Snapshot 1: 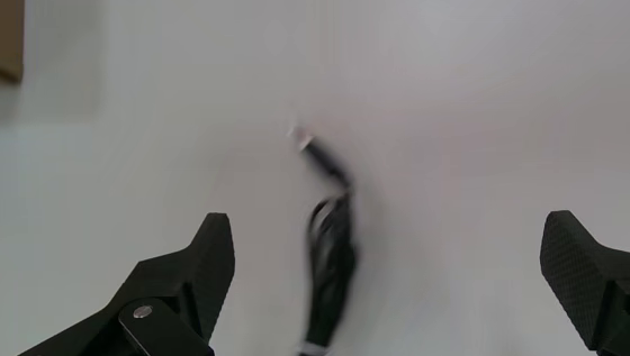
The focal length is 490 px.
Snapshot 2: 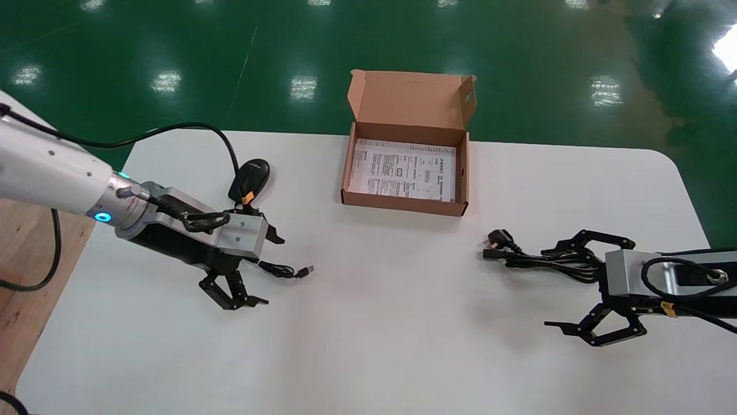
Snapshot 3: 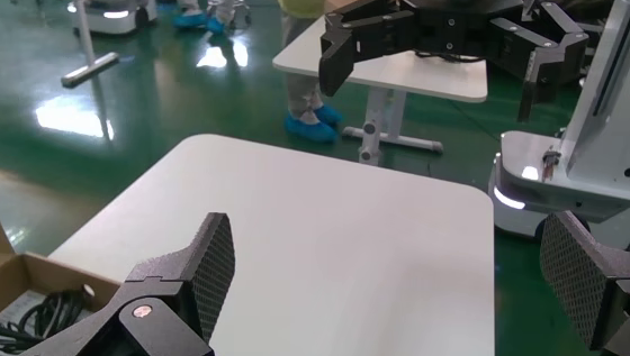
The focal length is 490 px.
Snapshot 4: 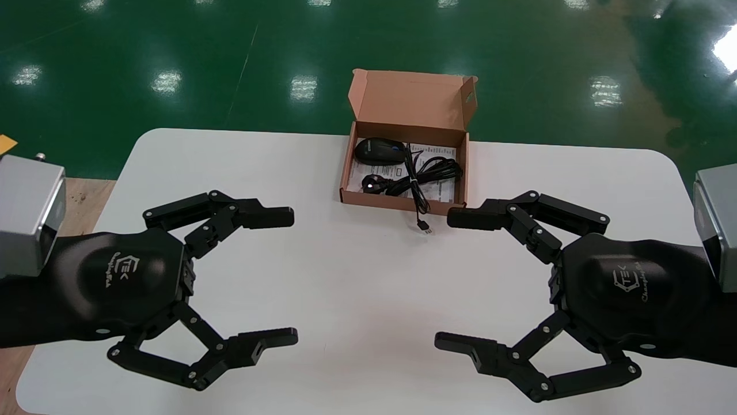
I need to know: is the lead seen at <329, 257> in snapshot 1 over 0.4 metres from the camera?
no
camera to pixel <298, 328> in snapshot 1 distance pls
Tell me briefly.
Looks like 0.252 metres.
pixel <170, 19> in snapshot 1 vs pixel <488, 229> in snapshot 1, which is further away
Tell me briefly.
Looks like pixel <170, 19> in snapshot 1.
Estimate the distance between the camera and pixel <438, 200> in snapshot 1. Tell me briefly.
0.243 metres or so.
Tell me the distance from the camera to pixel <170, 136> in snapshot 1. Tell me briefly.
Somewhere near 0.272 metres.
